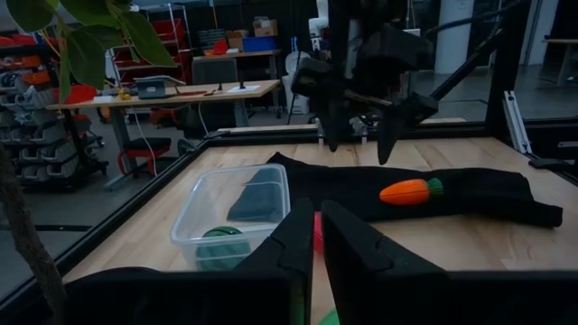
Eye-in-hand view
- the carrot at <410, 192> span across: 40 millimeters
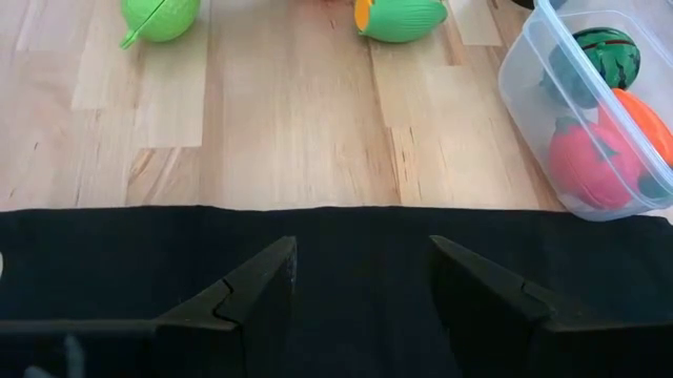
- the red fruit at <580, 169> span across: 63 millimeters
